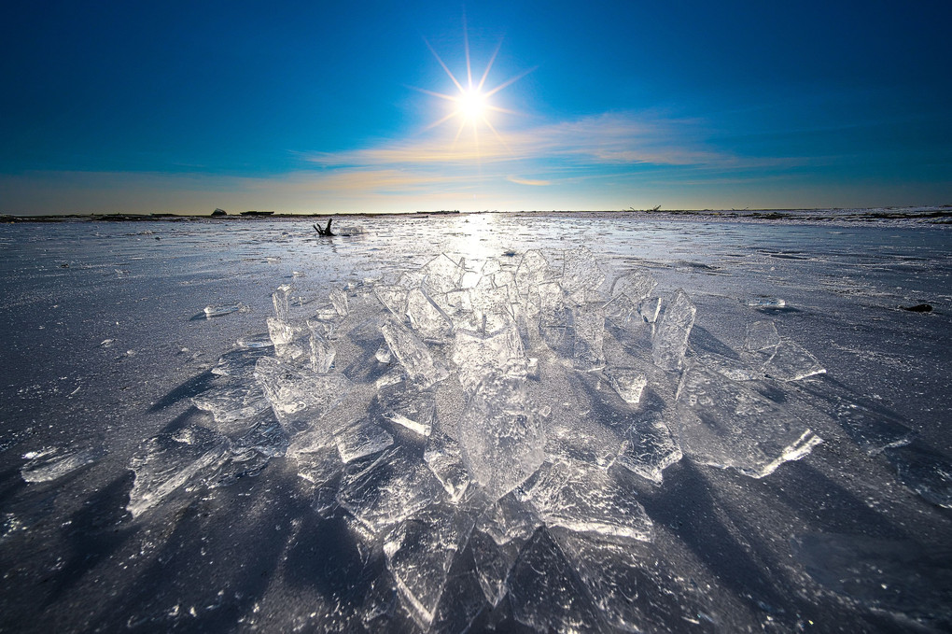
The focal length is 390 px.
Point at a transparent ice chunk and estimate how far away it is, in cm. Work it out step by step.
Pixel: (735, 425)
Edge pixels: (677, 398), (805, 455)
Apparent size = √((805 − 677)² + (455 − 398)²) = 140 px
True size ≈ 18.2 cm
Distance from the camera = focal length × true size ÷ apparent size = 390 × 18.2 ÷ 140 = 50.7 cm
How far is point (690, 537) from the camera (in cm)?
38.2
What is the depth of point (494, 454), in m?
0.43
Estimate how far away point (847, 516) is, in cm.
39.5
